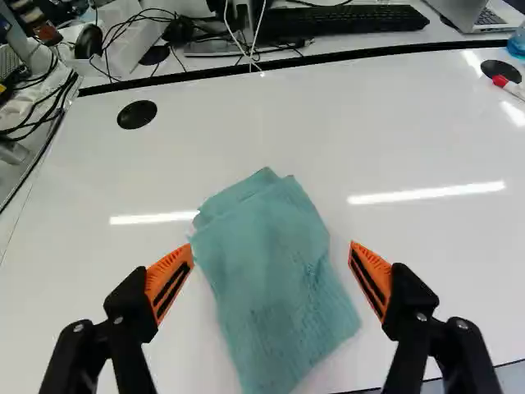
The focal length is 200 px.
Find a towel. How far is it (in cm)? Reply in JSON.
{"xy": [271, 286], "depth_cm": 24.6}
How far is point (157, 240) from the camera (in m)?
0.294
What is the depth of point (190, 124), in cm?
41.0
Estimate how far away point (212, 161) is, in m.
0.364
